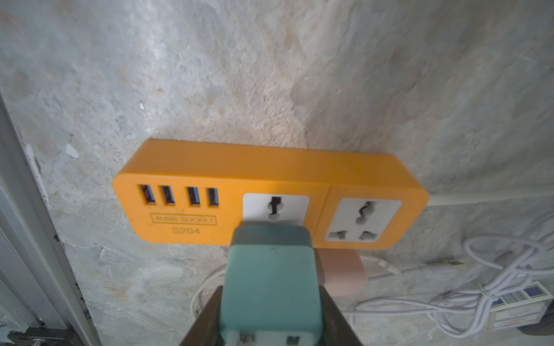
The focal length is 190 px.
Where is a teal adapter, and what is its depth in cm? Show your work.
Pixel: (270, 270)
Opposite edges: (224, 283), (318, 283)
Size in pixels = 318 - 224 = 94 px
Physical size ≈ 3.7 cm
Depth = focal length × physical size / size in pixels = 190 × 3.7 / 94 = 7.5 cm
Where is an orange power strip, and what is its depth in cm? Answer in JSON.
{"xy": [270, 176], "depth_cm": 9.0}
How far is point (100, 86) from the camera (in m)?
0.094
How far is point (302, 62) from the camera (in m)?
0.092
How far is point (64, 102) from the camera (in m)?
0.098
